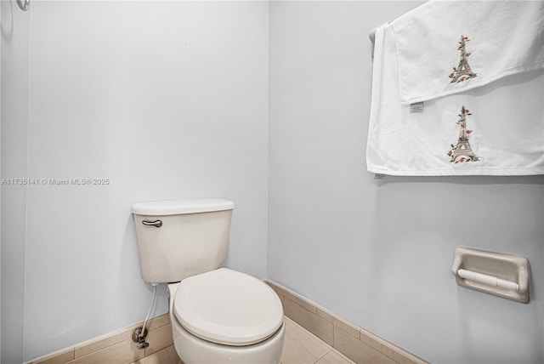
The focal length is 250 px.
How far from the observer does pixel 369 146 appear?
3.09ft

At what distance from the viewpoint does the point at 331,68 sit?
117 centimetres

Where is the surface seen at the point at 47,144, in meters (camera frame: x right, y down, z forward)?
(-0.84, -0.14, 0.92)

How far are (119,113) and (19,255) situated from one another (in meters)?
0.63

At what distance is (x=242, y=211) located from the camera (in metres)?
1.43

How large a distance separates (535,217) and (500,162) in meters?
0.18

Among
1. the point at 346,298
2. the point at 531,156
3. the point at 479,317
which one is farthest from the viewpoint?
the point at 346,298

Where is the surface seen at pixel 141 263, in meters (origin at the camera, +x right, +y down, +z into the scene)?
(-0.54, 0.34, 1.03)

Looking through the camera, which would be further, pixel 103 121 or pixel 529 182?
pixel 103 121

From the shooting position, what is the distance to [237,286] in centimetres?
94

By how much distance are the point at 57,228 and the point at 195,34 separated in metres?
1.07

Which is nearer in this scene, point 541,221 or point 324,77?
point 541,221

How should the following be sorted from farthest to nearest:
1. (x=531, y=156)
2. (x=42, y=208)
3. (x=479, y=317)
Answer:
(x=42, y=208) > (x=479, y=317) > (x=531, y=156)

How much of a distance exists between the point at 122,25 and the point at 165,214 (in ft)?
2.75

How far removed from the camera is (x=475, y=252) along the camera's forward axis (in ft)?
2.47

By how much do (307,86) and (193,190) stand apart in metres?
0.80

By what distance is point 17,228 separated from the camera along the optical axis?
0.86m

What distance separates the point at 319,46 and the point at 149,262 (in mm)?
1262

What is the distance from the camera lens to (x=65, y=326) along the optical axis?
3.16 ft

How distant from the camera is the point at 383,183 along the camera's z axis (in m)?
0.99

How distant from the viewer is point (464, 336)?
2.60 ft

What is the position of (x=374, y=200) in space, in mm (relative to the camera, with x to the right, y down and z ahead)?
(422, 75, 1016)

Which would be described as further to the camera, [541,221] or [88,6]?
[88,6]
